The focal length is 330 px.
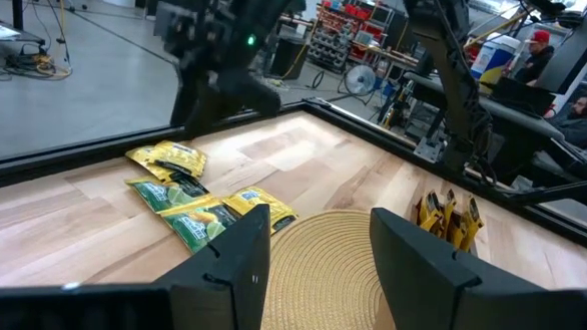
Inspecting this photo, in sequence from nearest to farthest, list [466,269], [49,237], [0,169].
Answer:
1. [466,269]
2. [49,237]
3. [0,169]

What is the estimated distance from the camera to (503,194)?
0.58 metres

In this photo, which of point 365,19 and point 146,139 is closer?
point 146,139

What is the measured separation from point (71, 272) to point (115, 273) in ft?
0.09

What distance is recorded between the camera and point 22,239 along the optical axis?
0.740 feet

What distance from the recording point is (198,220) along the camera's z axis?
0.28m

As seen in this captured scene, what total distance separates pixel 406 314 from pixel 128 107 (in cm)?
226.9

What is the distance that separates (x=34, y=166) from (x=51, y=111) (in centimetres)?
190.9

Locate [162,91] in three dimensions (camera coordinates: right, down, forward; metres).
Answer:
(-0.949, -0.531, 2.349)

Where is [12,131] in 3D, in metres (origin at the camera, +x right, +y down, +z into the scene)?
(-1.384, -0.163, 1.587)

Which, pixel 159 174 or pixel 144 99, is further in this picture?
pixel 144 99

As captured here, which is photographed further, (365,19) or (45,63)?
(365,19)

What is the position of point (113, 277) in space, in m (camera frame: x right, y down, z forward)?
(-0.125, 0.078, 0.224)

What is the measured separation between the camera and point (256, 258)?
82 mm

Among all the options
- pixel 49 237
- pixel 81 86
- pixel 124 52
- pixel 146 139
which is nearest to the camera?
pixel 49 237

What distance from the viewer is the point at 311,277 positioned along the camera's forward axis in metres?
0.26

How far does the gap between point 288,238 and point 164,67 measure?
9.264 ft

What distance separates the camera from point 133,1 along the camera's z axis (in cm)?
394.8

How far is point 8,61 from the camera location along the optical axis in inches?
84.52

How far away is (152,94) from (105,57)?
718 mm

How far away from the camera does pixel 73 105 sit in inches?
74.92

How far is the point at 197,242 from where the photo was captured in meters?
0.26

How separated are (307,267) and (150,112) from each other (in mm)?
2064
